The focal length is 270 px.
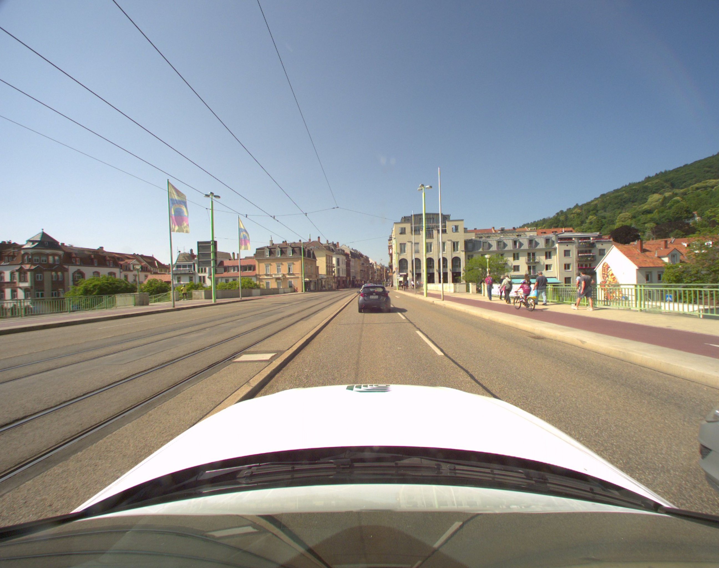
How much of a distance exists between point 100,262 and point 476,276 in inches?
3881

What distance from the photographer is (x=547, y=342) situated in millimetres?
6767

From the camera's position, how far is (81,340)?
28.0ft

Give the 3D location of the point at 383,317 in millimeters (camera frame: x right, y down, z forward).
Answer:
(846, 1558, 12208)

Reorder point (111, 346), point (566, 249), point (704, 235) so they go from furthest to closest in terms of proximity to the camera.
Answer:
point (566, 249)
point (704, 235)
point (111, 346)

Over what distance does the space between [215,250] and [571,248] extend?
63.5 meters

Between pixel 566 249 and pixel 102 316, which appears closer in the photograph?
pixel 102 316

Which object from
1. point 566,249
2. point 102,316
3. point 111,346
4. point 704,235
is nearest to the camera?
point 111,346

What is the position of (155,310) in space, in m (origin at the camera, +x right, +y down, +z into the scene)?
(-14.86, 1.96, 19.13)

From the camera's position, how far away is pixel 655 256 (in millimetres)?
43258

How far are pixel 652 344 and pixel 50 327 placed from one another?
70.6 feet

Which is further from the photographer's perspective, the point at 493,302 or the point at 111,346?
the point at 493,302

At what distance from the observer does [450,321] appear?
10616mm

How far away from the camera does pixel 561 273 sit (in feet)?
179

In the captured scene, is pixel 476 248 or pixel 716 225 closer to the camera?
pixel 716 225

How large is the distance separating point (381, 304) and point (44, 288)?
88.4m

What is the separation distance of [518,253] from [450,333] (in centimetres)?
5820

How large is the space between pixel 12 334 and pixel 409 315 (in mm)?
16498

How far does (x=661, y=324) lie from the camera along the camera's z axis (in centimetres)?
739

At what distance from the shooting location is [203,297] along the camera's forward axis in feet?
105

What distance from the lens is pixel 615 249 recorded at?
1776 inches

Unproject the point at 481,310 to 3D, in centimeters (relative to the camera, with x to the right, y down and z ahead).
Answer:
(557, 130, 1281)

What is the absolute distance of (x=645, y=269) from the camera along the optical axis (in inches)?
1637
